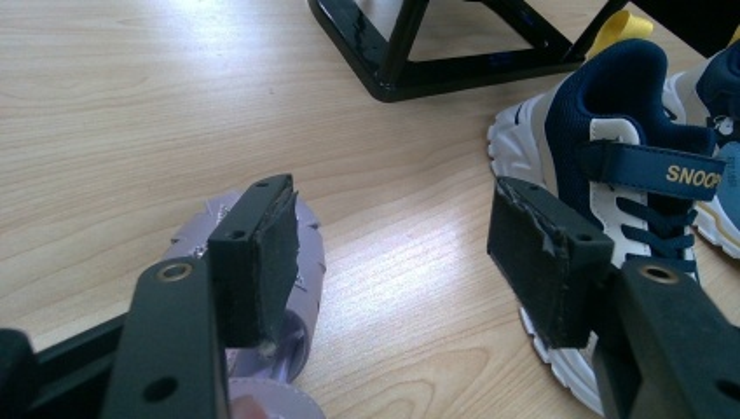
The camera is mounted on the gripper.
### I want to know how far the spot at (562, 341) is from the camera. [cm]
8.1 cm

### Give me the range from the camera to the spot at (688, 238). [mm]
190 mm

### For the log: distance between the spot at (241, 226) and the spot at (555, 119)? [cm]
20.9 cm

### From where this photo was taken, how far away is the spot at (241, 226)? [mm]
79 mm

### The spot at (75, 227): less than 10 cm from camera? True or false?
false

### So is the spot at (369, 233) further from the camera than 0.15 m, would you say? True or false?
true

